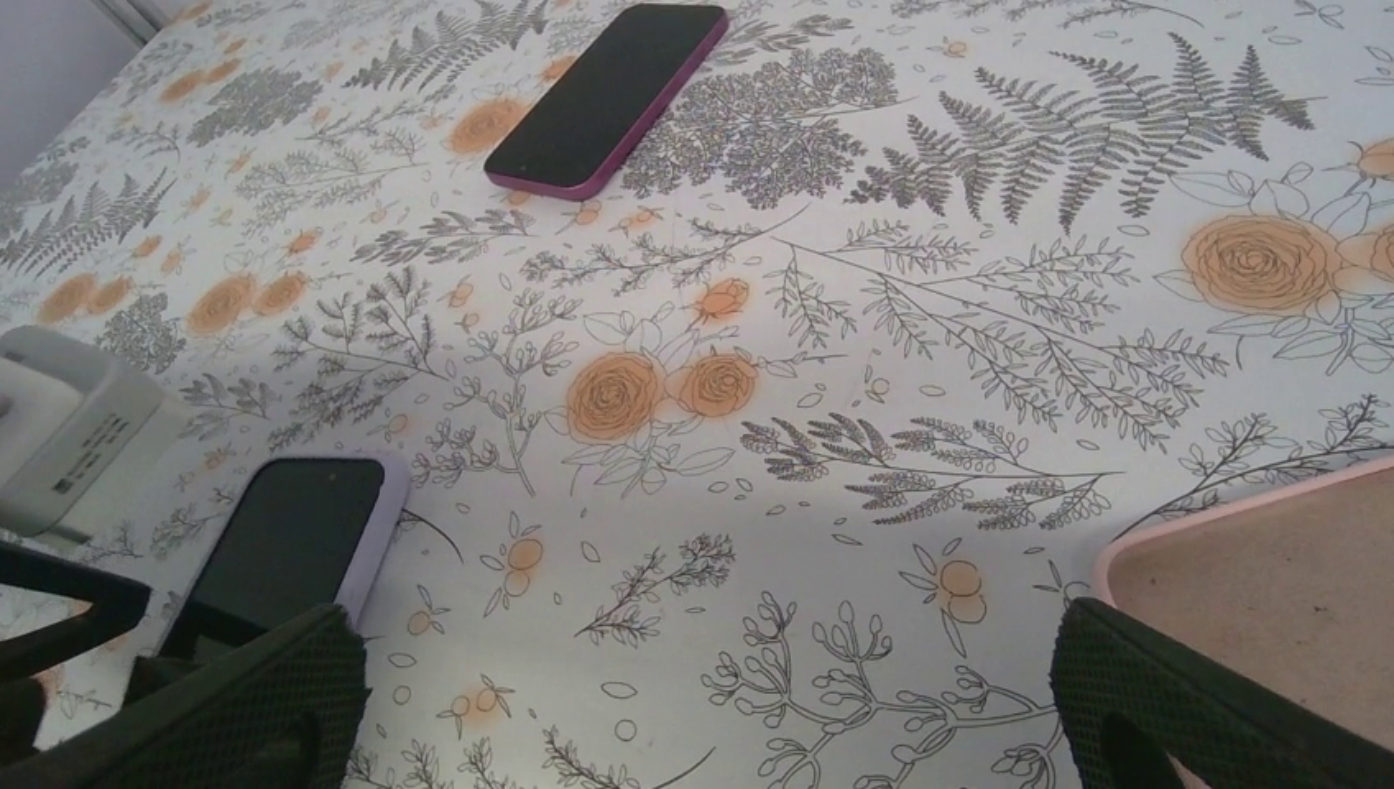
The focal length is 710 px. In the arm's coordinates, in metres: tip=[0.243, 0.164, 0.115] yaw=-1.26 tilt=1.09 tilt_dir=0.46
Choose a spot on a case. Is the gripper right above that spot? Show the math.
Case: pixel (1281, 574)
Spot straight below the gripper: (834, 769)
Gap right in the image ≈ 0.112 m
Gap up in the image ≈ 0.038 m
Image right, in the arm's axes = (cos(yaw), sin(yaw)) = (cos(-1.26), sin(-1.26)) = (0.306, -0.952)
Image up, in the arm's axes = (-sin(yaw), cos(yaw)) = (0.952, 0.306)
Move = gap right × image right + gap up × image up = 0.112 × (0.306, -0.952) + 0.038 × (0.952, 0.306) = (0.070, -0.095) m
New position = tip + move = (0.243, 0.164) + (0.070, -0.095) = (0.313, 0.069) m
Distance to move = √(0.070² + (-0.095)²) = 0.118 m
Lined up (within 0.02 m)? 0.118 ≥ 0.02, so no
